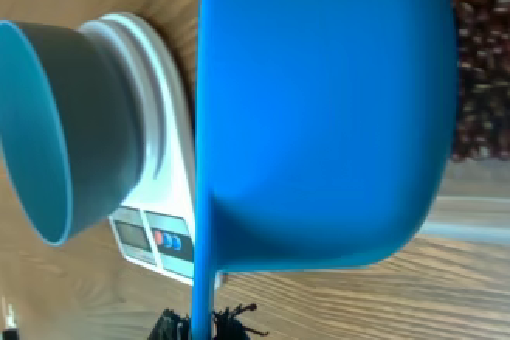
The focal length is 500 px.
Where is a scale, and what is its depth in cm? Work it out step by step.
Pixel: (152, 221)
Endpoints: (125, 13), (166, 275)
Apparent size = sqrt((166 - 125)**2 + (275 - 13)**2) = 265 px
Real size ~ 21.6 cm
Depth = focal length * real size / apparent size = 500 * 21.6 / 265 = 40.8 cm
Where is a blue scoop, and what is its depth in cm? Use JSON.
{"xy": [329, 79], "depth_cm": 9.4}
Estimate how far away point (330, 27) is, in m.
0.10
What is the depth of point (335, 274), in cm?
29.1
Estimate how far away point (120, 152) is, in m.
0.34
